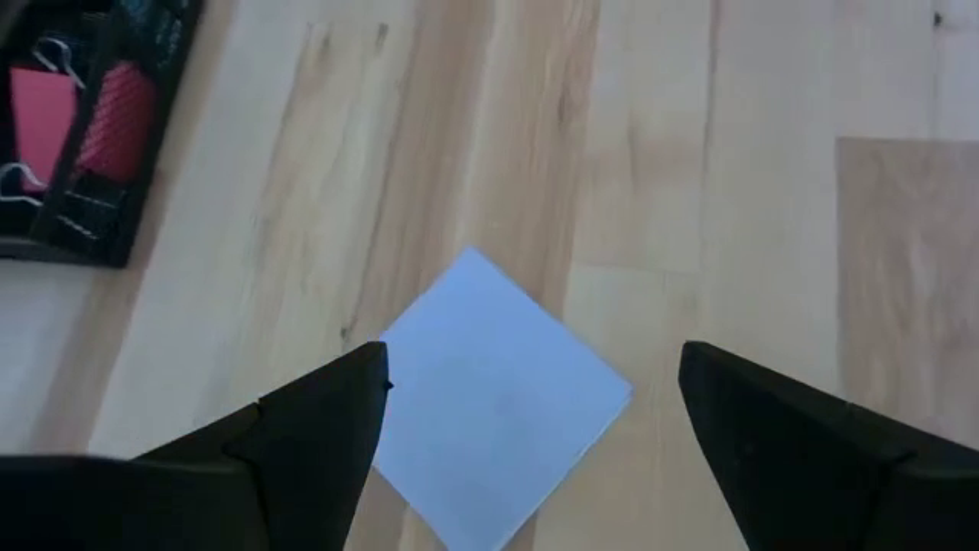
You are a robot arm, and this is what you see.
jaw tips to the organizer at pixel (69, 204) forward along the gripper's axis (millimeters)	91
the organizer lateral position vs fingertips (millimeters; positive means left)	175
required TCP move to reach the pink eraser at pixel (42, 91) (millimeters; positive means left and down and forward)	[196, -60, 119]
